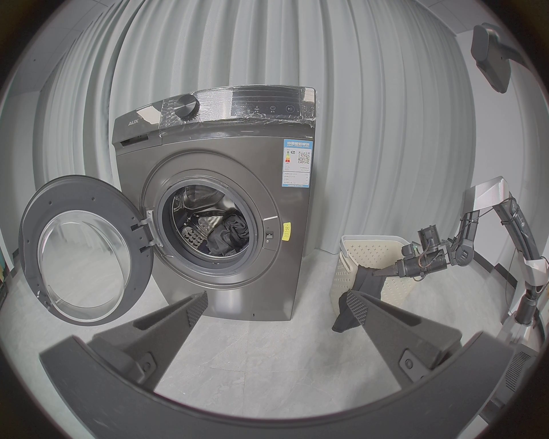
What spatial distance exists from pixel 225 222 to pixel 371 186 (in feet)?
3.01

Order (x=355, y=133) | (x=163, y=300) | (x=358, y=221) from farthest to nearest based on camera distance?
(x=358, y=221) > (x=355, y=133) > (x=163, y=300)

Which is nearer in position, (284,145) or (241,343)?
(284,145)

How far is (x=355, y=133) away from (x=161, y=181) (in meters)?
0.97

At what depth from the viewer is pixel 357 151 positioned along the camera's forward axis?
768 millimetres

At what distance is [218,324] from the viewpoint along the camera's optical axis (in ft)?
1.85

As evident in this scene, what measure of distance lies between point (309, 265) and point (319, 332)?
0.48 meters

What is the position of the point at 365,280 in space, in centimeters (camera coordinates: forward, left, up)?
(41.5, -29.5, -20.1)

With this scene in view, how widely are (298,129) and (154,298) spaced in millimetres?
1002

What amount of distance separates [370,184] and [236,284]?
97.4cm

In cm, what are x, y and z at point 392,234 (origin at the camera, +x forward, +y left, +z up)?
(105.4, -100.5, -13.5)

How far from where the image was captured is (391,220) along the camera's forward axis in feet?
3.39

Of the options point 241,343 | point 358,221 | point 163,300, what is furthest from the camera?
point 358,221

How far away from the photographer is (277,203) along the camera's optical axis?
371 mm

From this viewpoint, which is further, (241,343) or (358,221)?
(358,221)

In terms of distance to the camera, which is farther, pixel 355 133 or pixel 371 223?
pixel 371 223

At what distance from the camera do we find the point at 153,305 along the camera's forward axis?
1.895 feet

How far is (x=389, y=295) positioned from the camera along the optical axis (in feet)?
1.57

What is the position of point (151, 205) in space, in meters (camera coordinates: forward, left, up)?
(0.381, 0.384, 0.039)

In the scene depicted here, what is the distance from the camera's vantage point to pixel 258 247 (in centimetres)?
42.7

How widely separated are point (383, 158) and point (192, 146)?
3.705ft

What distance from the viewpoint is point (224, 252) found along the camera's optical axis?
54.9cm

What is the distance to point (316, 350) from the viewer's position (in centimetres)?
46.6
